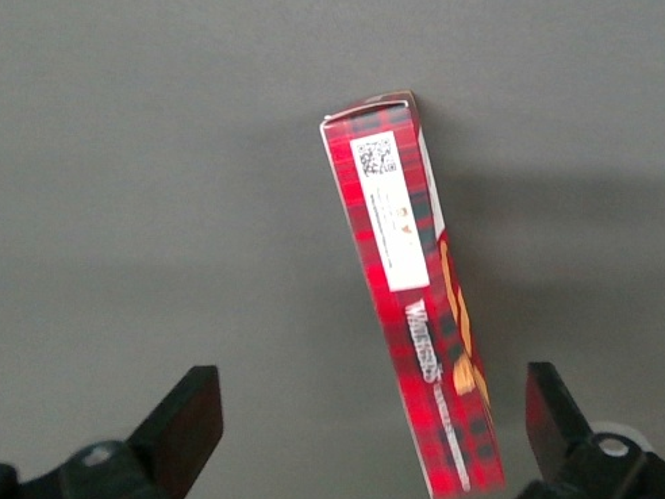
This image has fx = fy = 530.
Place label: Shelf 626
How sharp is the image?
The image is a little soft, so the small print is hard to read.
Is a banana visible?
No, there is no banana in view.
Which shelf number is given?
The label gives shelf 626.
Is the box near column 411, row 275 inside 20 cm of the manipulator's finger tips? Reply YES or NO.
YES
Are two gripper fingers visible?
Yes, a dark gripper finger shows on each side at the bottom.
